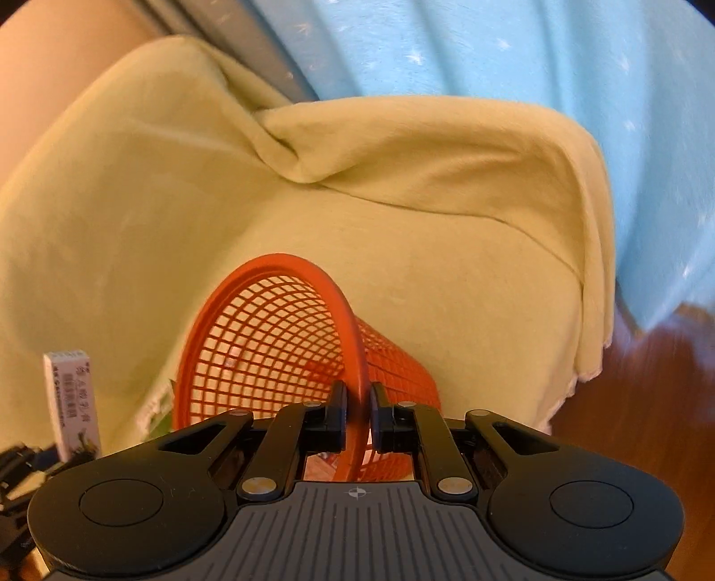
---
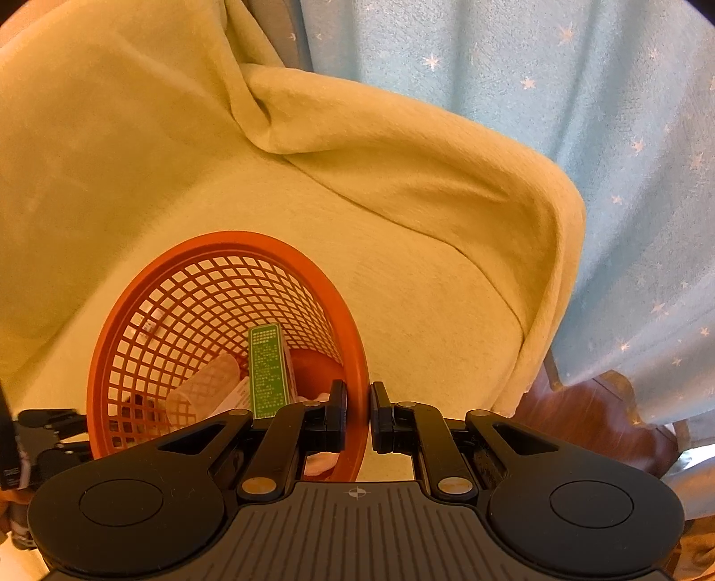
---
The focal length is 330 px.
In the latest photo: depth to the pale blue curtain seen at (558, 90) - 26.1 centimetres.
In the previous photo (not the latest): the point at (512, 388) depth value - 29.0 centimetres.
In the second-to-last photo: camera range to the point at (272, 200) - 56.7 centimetres.
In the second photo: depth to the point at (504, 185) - 26.8 centimetres.
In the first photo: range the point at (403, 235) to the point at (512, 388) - 22.5 centimetres.
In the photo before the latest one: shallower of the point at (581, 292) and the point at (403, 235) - The point at (581, 292).
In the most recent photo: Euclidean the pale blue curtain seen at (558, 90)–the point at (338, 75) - 32.0 centimetres.
